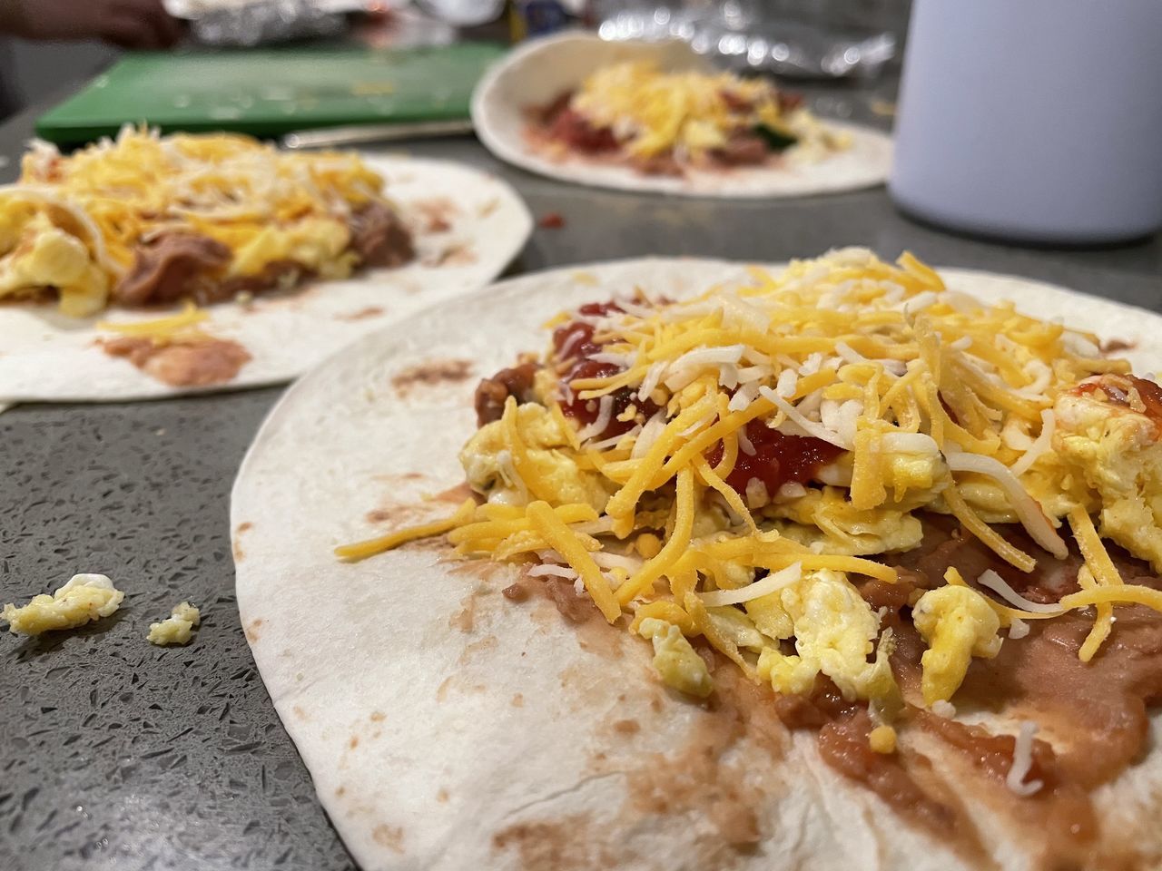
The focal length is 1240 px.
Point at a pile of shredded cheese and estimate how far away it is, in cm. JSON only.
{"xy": [690, 112], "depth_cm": 64.6}
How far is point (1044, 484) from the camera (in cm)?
36.1
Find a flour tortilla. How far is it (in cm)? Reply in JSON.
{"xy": [590, 53], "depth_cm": 71.8}
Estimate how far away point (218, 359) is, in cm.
45.5
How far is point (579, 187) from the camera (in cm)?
63.3
